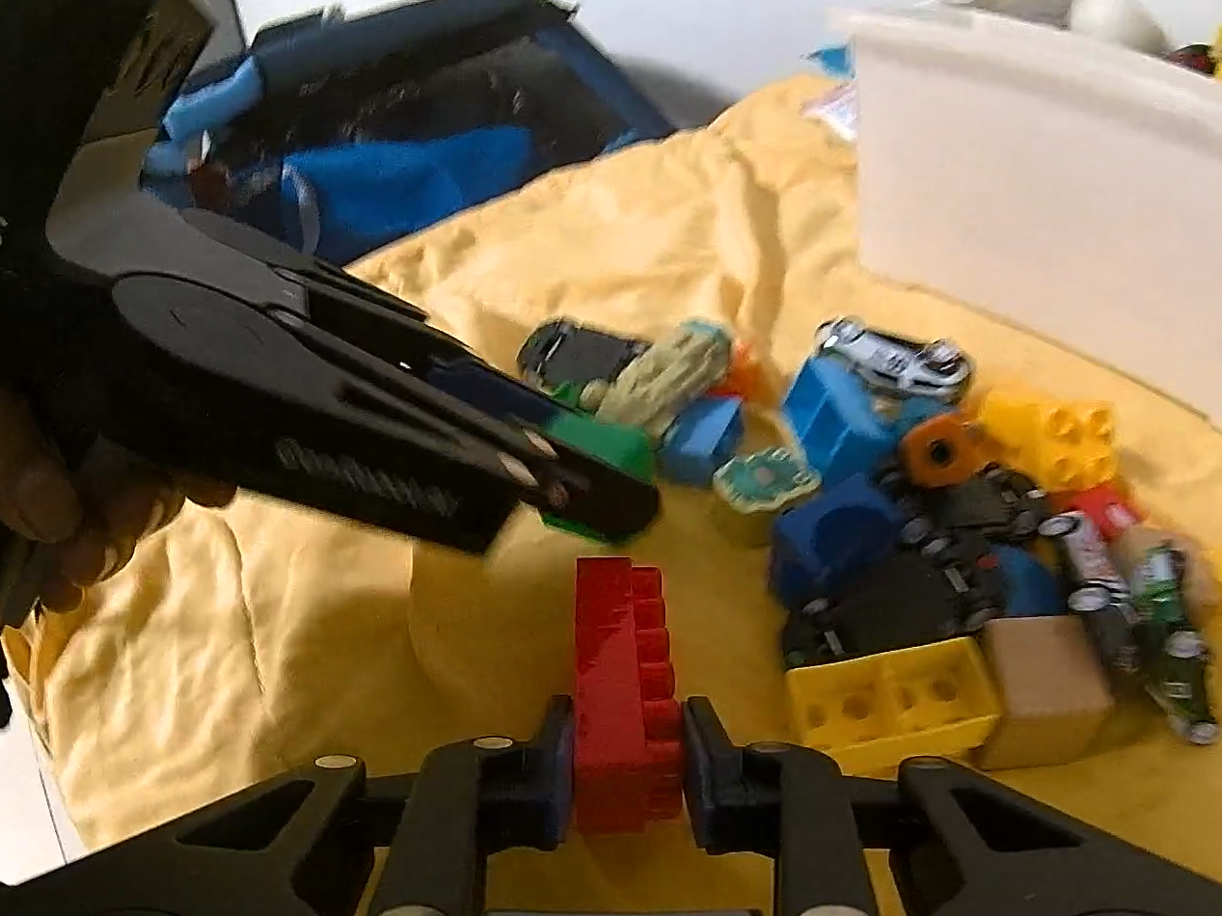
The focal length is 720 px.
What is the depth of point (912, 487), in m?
0.211
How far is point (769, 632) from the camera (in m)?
0.202
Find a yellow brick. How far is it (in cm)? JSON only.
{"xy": [886, 704], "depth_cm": 16.1}
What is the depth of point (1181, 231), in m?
0.206
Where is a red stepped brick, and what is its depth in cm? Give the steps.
Pixel: (623, 688)
Opposite edges: (573, 695), (673, 694)
Apparent size = √((673 − 573)² + (695 − 694)²) = 100 px
True size ≈ 1.9 cm
Depth = focal length × true size ÷ apparent size = 720 × 1.9 ÷ 100 = 13.7 cm
